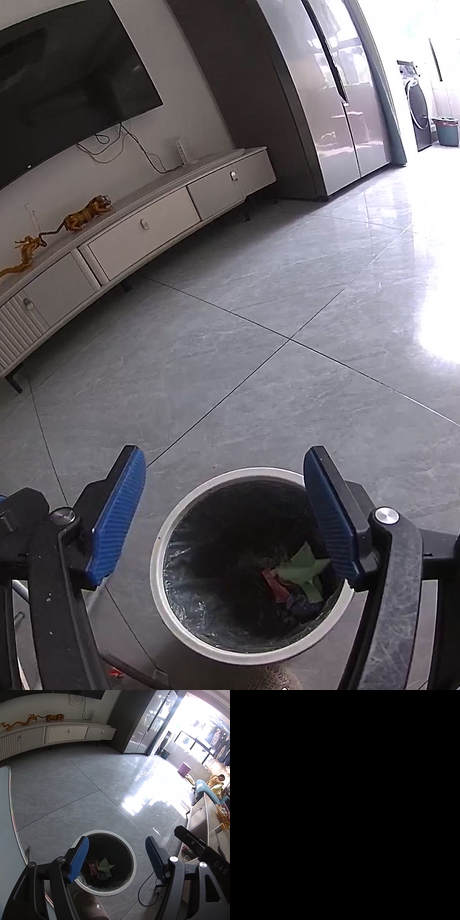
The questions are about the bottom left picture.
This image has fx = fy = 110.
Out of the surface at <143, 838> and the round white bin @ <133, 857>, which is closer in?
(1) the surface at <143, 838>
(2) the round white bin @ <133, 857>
(2) the round white bin @ <133, 857>
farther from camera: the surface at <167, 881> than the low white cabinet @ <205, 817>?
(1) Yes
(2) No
(2) No
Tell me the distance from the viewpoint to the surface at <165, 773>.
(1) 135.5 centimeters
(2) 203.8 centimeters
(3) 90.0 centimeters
(2) 203.8 centimeters
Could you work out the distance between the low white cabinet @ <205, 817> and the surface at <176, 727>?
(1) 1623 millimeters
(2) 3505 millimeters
(2) 3505 millimeters
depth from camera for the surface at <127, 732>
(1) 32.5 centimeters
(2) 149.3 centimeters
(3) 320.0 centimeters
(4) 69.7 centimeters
(2) 149.3 centimeters
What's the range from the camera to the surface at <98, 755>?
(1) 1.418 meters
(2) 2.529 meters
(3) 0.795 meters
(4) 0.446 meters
(1) 1.418 meters
